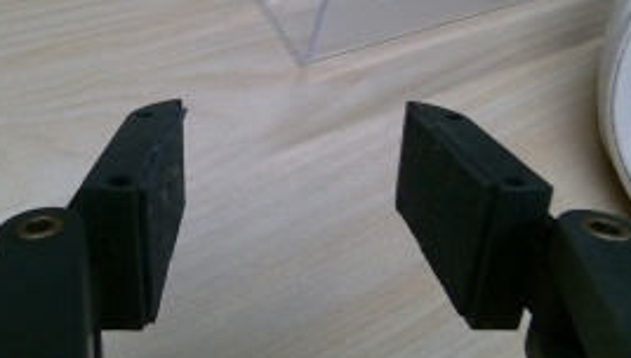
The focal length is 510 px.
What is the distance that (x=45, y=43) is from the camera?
17.4cm

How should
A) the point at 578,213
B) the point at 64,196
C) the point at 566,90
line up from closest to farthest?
the point at 578,213
the point at 64,196
the point at 566,90

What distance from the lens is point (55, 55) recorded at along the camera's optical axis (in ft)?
0.565

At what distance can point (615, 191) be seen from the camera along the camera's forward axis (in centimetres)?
20.3

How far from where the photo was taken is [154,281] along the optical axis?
79mm

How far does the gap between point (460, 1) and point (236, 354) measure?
16.5 centimetres

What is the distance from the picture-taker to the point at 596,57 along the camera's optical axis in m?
0.241

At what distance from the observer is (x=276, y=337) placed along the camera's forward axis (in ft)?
0.472

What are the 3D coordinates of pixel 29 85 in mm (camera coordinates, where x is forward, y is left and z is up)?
(164, 98, 32)

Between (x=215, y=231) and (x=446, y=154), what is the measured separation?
0.085 meters

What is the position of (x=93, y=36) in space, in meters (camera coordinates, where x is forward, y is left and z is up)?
(0.181, 0.083, 0.053)

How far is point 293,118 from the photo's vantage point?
18.3 cm

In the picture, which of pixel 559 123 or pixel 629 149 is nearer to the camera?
pixel 629 149

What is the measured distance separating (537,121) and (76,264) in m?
0.193

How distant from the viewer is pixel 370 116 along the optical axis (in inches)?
7.57

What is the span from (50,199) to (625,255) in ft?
0.463

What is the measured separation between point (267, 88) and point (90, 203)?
12.3 centimetres

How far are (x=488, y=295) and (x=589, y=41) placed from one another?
20.4cm

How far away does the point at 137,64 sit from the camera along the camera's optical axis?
179 mm

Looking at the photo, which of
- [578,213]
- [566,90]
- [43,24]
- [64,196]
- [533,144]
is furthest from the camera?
[566,90]

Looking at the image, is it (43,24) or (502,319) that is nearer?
(502,319)

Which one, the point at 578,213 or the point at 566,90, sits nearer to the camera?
the point at 578,213

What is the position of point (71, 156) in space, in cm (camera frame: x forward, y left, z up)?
(15.5, 7.8, 0.7)
